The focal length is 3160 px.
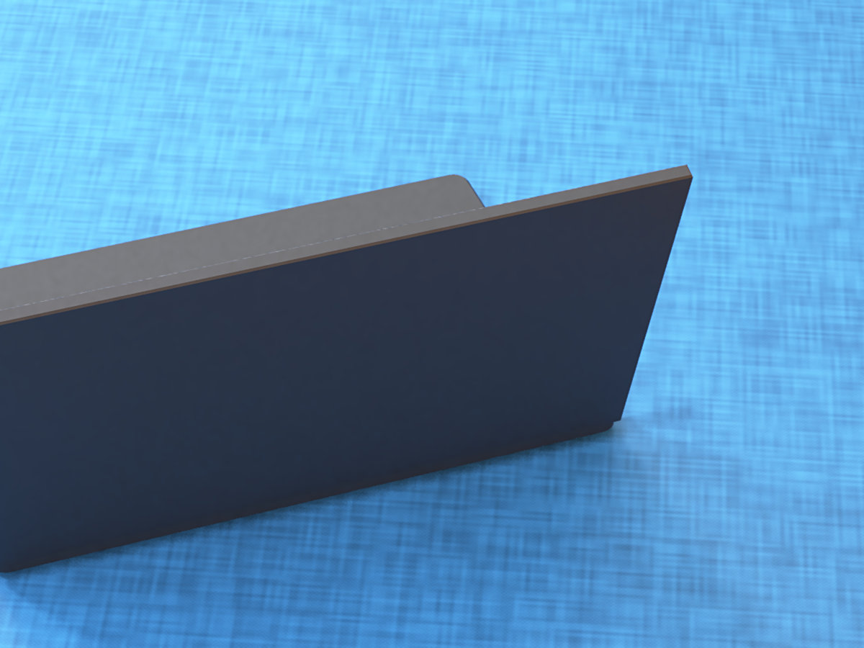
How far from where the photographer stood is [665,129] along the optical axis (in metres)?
1.888

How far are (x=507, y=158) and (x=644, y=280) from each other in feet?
1.043

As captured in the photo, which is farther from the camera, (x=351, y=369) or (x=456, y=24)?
(x=456, y=24)

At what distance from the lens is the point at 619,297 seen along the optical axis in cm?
156.5

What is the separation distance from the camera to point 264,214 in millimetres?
1795

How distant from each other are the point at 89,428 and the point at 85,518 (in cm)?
8.1

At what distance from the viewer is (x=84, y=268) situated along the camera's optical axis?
1.754 meters

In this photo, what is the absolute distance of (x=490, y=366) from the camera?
62.05 inches

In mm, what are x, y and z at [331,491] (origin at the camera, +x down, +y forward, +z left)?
(86, 1623, 52)

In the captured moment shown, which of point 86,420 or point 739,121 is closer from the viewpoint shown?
point 86,420

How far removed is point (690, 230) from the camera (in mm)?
1810

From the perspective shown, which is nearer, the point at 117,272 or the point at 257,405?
the point at 257,405

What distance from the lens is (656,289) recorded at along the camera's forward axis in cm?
157.1

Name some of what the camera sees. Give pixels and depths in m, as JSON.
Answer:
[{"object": "laptop", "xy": [316, 353], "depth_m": 1.512}]

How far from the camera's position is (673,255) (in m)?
1.791

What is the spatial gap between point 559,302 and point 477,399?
0.080 m

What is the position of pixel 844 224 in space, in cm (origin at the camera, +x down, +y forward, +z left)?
(-5.7, 181.7, -23.7)

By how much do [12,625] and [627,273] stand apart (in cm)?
34.7
